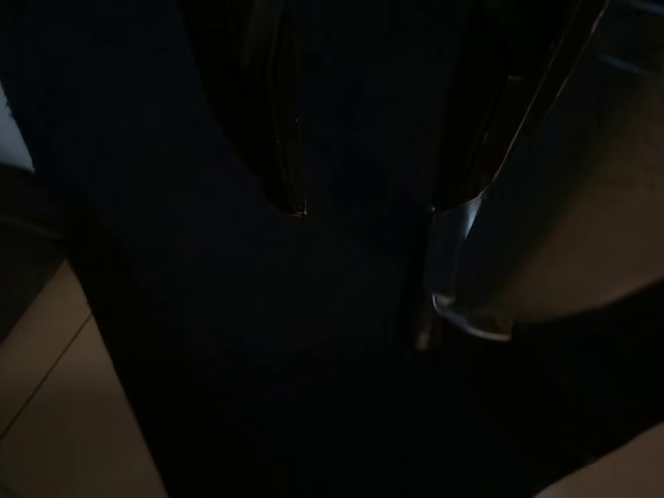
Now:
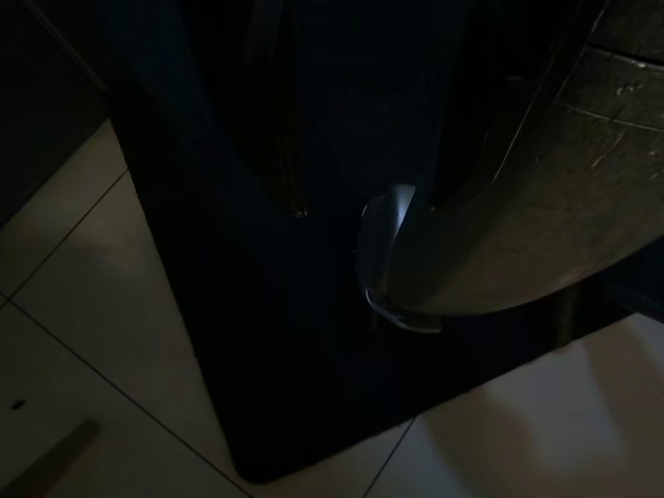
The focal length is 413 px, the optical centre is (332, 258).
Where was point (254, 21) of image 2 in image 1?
on the gripper
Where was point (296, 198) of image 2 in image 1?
on the gripper
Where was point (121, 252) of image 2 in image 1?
[92, 404]
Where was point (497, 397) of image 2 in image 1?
out of view
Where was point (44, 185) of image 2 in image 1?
[8, 337]
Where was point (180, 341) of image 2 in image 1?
out of view
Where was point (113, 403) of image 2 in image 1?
out of view
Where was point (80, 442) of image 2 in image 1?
out of view
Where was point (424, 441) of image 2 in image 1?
out of view
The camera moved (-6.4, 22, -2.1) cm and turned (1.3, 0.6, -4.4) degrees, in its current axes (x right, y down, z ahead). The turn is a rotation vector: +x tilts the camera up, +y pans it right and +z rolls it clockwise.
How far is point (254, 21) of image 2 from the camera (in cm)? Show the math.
Match in image 1: it moves with the camera, so can't triangulate
Depth ≈ 6.4 cm
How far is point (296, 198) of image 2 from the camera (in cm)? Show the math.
Match in image 1: it moves with the camera, so can't triangulate
Depth ≈ 10.0 cm
